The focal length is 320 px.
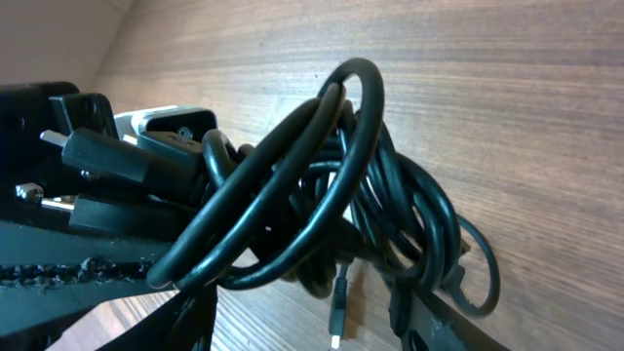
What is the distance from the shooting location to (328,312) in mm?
264

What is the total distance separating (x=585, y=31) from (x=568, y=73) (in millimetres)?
33

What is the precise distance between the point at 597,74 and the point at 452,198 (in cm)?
12.4

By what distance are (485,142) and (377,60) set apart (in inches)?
5.26

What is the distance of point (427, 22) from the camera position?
29.6 cm

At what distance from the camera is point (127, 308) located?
41.5 cm

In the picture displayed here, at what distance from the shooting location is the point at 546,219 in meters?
0.203

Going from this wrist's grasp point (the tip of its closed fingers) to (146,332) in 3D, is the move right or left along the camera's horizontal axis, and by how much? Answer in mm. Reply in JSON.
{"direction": "left", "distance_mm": 30}

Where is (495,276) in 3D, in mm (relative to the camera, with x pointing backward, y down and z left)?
(-208, 67, -124)

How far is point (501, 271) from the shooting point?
208 millimetres

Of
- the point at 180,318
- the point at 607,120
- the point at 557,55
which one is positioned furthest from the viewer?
the point at 557,55

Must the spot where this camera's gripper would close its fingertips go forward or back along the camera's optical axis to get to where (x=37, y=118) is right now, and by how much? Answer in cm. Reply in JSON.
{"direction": "forward", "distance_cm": 2.4}

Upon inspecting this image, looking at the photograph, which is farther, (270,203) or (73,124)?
(73,124)

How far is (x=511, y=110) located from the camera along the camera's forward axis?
234 millimetres

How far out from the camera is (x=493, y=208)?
0.727ft

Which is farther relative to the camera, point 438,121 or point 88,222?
point 438,121

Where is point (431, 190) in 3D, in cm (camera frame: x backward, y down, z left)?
(-10.6, 0.5, -4.1)

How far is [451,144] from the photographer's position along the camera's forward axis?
0.250 metres

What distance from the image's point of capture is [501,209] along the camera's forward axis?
0.219 m

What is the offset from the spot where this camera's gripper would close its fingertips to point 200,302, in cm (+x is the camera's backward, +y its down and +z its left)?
(1.6, -0.3, 2.7)

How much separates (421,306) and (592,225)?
0.187m

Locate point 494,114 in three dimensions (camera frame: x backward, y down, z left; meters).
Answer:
(-0.239, -0.046, -0.142)

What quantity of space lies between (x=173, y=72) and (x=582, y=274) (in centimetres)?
58.1

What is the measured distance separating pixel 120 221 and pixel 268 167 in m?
0.049

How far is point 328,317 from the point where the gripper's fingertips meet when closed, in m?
0.189

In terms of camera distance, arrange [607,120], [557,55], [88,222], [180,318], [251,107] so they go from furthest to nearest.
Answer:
[251,107] > [557,55] > [607,120] > [88,222] > [180,318]
